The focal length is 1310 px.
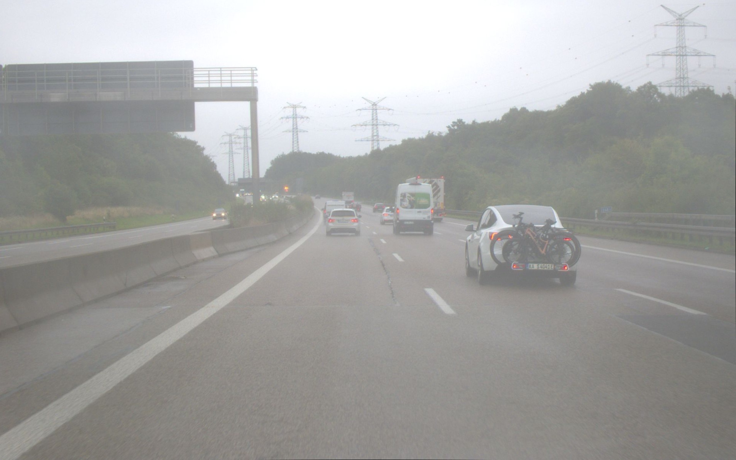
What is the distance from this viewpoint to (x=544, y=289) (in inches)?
919

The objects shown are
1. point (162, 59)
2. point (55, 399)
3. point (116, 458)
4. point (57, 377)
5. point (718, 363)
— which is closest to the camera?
point (116, 458)

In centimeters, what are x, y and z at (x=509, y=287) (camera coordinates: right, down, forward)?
(258, 111, 2353)

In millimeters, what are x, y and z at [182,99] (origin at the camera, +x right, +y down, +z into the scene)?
(-8962, -6131, 64213)

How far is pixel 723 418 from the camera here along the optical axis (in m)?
9.62

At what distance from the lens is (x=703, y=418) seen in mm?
9535

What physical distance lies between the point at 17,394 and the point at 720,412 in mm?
5688

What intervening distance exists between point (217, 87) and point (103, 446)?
56.4 metres

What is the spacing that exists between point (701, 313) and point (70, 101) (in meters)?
49.5

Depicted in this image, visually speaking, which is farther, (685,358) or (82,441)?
(685,358)

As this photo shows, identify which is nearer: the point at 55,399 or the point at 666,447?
the point at 666,447

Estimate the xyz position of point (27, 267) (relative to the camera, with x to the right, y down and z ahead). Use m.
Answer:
(-4.56, 0.56, 17.72)

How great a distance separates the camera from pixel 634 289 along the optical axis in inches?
957

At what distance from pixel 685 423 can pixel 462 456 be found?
6.66 feet

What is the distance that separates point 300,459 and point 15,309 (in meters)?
9.56

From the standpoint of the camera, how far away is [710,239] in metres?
49.4

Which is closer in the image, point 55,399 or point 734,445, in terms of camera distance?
point 734,445

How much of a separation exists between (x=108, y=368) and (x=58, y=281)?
6581mm

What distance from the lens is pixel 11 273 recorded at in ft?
55.1

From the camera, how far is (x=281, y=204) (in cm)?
6026

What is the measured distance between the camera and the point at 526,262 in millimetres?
24001

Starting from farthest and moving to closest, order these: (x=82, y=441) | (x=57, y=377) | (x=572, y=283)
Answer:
1. (x=572, y=283)
2. (x=57, y=377)
3. (x=82, y=441)

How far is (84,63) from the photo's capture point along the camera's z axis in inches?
2579
